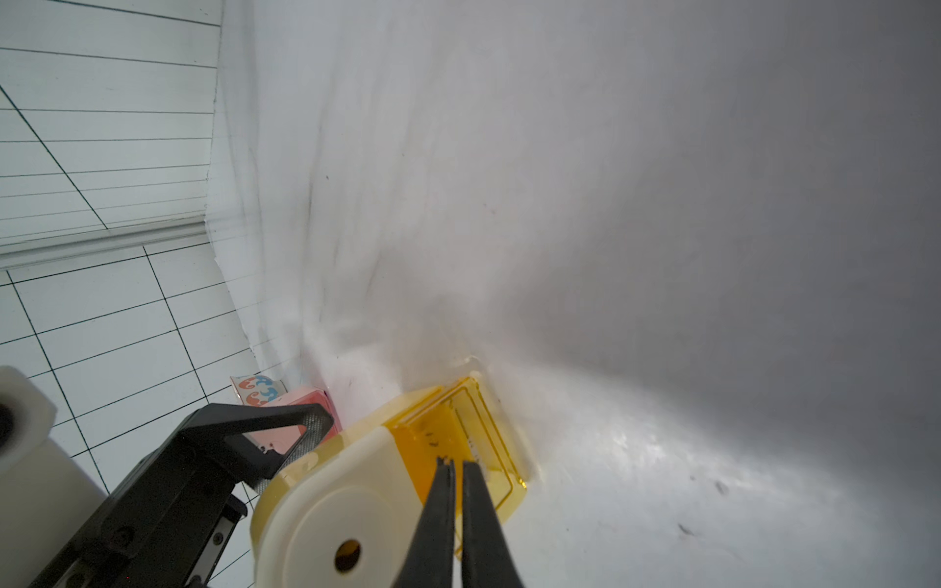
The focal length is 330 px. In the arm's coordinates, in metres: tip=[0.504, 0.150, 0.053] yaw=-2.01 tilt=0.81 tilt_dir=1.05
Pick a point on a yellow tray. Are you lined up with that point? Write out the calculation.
Yellow tray: pixel (484, 423)
Going straight down, the gripper lands at: (531, 420)
Offset right in the image ~ -0.017 m
Offset up in the image ~ -0.010 m
Image right, in the arm's axes = (cos(yaw), sin(yaw)) = (cos(-2.01), sin(-2.01)) = (-0.425, -0.905)
Image up, in the arm's axes = (-sin(yaw), cos(yaw)) = (0.905, -0.425)
Move = offset right * image right + offset up * image up = -0.017 * (-0.425, -0.905) + (-0.010) * (0.905, -0.425) = (-0.002, 0.020) m
New position = tip + move = (0.504, 0.150) + (-0.002, 0.020) = (0.502, 0.170) m
Length of the move = sqrt((-0.002)**2 + 0.020**2) = 0.02010 m
Lined up (within 0.02 m)? 0.02010 >= 0.02, so no
